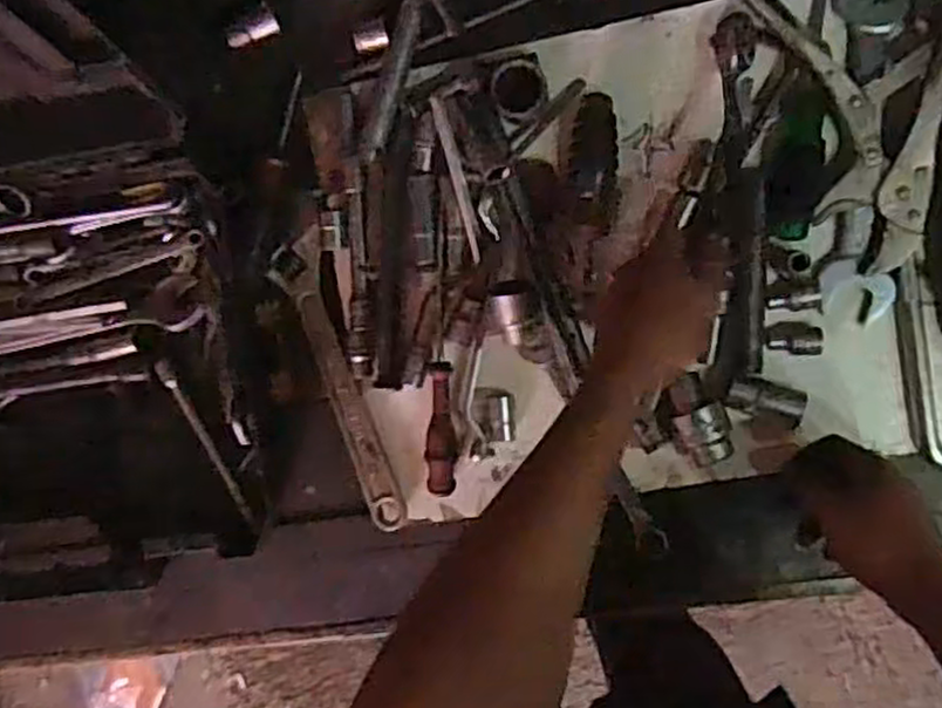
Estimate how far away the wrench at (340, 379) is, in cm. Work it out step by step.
Edges: (292, 242), (383, 531)
True size across the line of sight ≈ 24.9 cm
Apparent size = sqrt((383 - 292)^2 + (531 - 242)^2) = 303 px
Focal length ≈ 860 px
Distance from the camera = focal length * true size / apparent size = 860 * 24.9 / 303 = 70.7 cm
